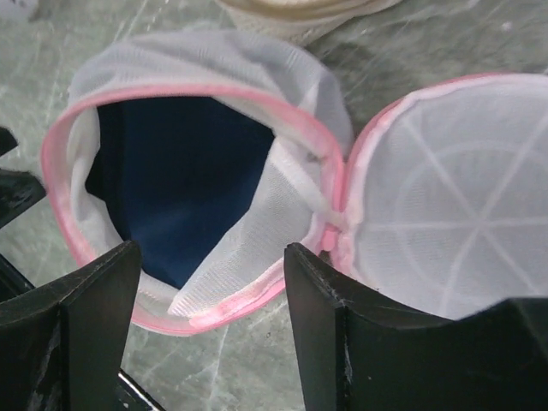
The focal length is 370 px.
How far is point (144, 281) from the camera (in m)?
0.22
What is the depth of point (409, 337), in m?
0.05
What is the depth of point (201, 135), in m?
0.21
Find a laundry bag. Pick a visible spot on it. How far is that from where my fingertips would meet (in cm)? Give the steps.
Where the fingertips would meet: pixel (212, 250), depth ≈ 14.9 cm
Laundry bag: pixel (198, 137), depth ≈ 21.0 cm
Ahead = object depth - fingertip depth = 21.0 - 14.9 = 6.1 cm
Right of the fingertips ≈ -1.0 cm
Down from the fingertips ≈ -5.6 cm
Distance = √(ahead² + right² + down²) = √(6.1² + (-1.0)² + (-5.6)²) = 8.3 cm
